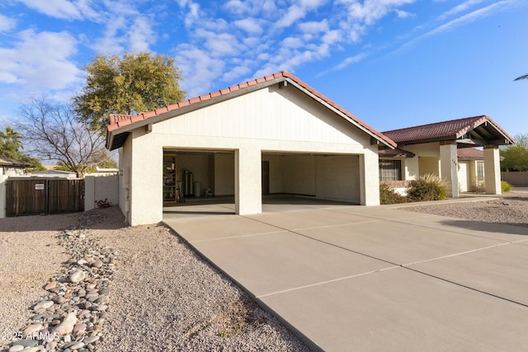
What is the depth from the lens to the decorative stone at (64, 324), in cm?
339.6
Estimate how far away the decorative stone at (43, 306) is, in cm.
398.0
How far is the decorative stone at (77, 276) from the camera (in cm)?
505.3
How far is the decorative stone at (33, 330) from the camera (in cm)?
337.7
